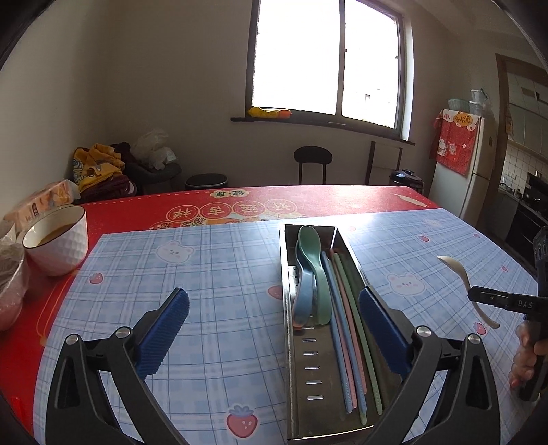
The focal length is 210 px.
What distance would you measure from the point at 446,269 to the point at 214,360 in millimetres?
397

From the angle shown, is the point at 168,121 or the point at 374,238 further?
the point at 168,121

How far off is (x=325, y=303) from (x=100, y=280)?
0.309m

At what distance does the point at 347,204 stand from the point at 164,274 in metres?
0.450

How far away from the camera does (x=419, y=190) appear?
121.0 centimetres

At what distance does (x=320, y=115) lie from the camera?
1.350 meters

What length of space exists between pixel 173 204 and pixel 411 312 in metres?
0.513

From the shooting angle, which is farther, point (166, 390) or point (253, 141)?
point (253, 141)

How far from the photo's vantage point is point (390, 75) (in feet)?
4.409

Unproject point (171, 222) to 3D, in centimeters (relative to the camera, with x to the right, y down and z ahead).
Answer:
(-20.5, -0.1, 38.6)

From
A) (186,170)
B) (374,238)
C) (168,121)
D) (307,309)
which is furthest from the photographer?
(186,170)

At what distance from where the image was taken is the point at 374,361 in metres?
0.154

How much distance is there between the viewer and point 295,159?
50.41 inches

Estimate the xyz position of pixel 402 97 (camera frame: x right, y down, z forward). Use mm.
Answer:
(1181, -1159, 1424)

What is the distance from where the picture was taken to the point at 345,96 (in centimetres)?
135.6

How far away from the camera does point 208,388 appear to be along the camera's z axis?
5.22 inches

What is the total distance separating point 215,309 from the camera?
0.707ft

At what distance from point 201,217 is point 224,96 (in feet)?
3.185

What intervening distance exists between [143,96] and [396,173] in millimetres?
1730

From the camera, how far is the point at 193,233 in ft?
1.162

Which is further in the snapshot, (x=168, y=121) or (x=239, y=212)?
(x=168, y=121)

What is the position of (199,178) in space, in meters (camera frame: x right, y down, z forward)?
(-0.409, -0.243, 1.105)

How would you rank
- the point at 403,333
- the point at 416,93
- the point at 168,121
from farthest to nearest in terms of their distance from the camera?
the point at 416,93 > the point at 168,121 > the point at 403,333
